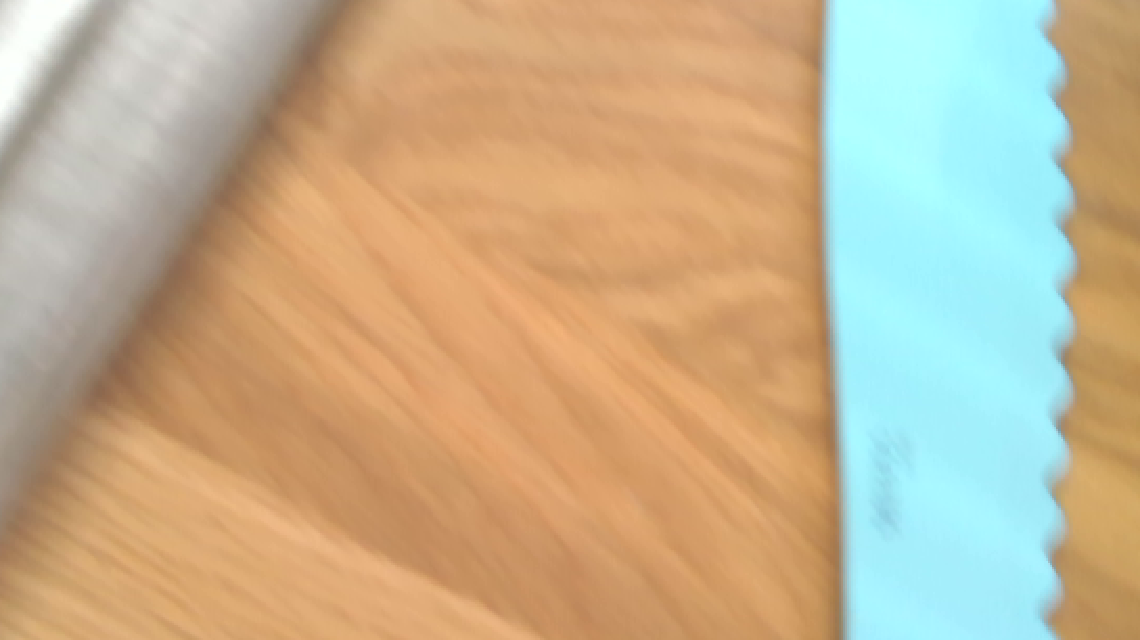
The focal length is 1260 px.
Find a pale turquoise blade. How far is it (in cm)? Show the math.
Position in the image: (946, 189)
Edges: (825, 198), (1069, 192)
Span in pixels = √((1069 − 825)² + (198 − 192)²) = 244 px
Physical span ≈ 3.7 cm
Depth = focal length × physical span ÷ span in pixels = 1260 × 3.7 ÷ 244 = 19.1 cm
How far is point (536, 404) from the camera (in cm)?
18.9
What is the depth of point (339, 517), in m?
0.188
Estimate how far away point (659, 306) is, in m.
0.190
